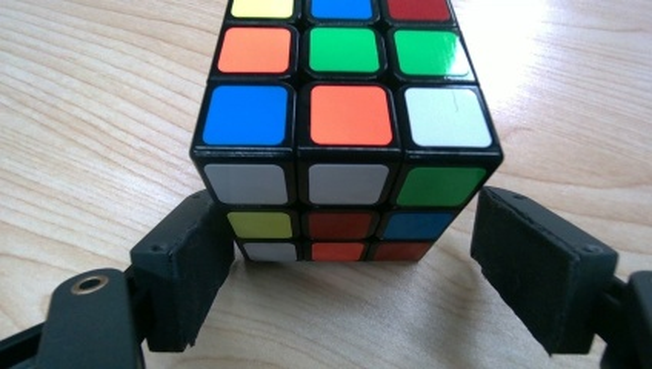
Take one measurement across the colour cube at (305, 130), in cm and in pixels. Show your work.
Physical size ≈ 4.9 cm
Endpoints: (196, 130), (494, 130)
Size in the image = 494 - 196 = 298 px
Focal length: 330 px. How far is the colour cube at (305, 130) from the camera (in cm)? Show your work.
Depth = focal length * physical size / size in the image = 330 * 4.9 / 298 = 5.4 cm
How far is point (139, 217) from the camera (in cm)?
11.3
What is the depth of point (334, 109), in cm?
5.7
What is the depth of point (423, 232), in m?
0.077
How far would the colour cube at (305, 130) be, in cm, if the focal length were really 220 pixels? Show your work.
Depth = focal length * physical size / size in the image = 220 * 4.9 / 298 = 3.6 cm
